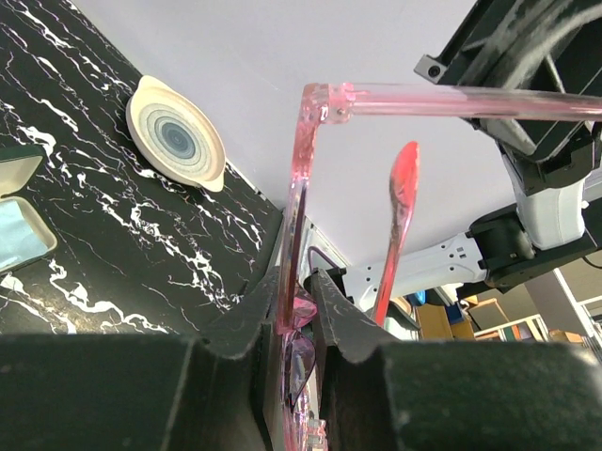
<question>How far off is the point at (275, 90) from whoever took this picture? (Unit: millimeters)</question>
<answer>709</answer>
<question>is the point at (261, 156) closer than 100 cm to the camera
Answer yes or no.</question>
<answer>Yes.</answer>
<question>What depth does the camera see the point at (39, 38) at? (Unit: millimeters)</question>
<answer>503</answer>
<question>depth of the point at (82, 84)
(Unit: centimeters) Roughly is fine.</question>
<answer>53</answer>
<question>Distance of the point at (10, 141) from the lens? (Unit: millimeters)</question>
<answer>409</answer>
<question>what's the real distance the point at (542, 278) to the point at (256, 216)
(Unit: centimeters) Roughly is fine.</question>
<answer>79</answer>
